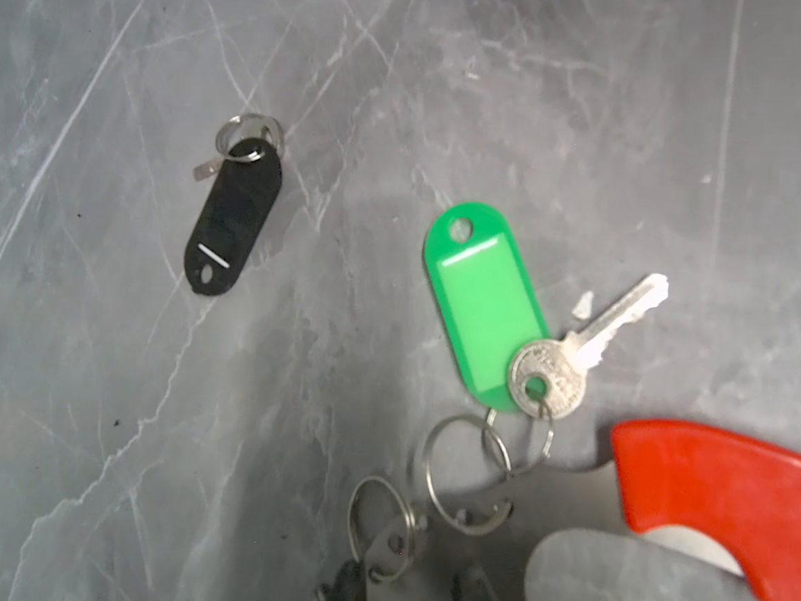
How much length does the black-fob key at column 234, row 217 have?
5.5 centimeters
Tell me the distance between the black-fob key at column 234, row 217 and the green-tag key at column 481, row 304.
8.2 centimeters
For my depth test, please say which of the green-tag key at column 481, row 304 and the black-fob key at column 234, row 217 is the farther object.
The black-fob key
